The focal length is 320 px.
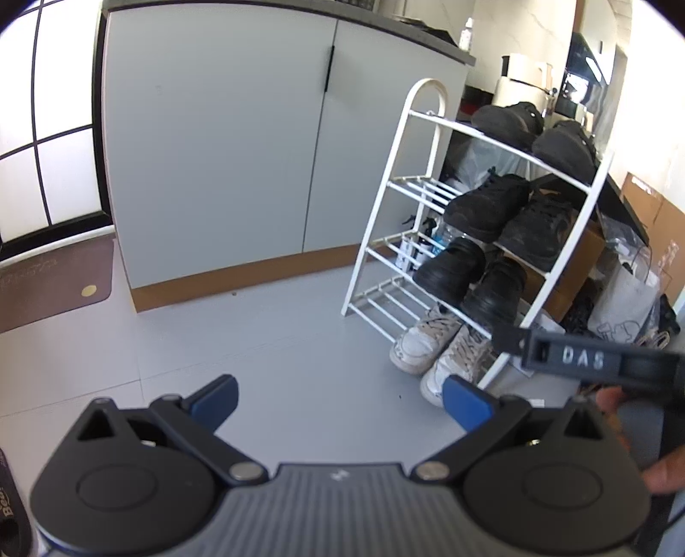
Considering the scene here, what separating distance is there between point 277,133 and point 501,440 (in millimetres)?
725

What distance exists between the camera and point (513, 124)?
40.9 centimetres

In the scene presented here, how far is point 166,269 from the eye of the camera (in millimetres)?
698

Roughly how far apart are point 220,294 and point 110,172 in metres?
0.462

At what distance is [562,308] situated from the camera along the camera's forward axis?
81.1 centimetres

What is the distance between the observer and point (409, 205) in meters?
0.980

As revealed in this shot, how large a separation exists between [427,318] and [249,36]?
0.743 meters

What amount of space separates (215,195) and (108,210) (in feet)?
2.154

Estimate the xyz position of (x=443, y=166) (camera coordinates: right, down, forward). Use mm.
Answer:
(389, -509, 1068)

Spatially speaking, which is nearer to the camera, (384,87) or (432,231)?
(384,87)

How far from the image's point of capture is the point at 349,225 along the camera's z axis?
0.931 meters

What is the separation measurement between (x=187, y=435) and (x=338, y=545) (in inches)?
1.97

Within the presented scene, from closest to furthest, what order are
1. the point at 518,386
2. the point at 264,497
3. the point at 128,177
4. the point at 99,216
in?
the point at 264,497, the point at 128,177, the point at 518,386, the point at 99,216

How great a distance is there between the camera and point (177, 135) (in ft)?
1.690

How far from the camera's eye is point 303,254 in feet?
3.006

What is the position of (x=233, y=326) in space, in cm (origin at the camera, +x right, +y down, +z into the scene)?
(-26.8, 6.1, 76.8)

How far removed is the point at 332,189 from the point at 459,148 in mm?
564

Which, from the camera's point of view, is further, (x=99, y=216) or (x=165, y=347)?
(x=99, y=216)

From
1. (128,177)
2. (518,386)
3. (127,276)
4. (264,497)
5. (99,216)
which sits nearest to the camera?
(264,497)

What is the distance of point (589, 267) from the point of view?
2.311ft

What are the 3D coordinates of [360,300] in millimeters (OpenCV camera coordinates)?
(56, -6, 882)

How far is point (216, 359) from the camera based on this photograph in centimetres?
67.9
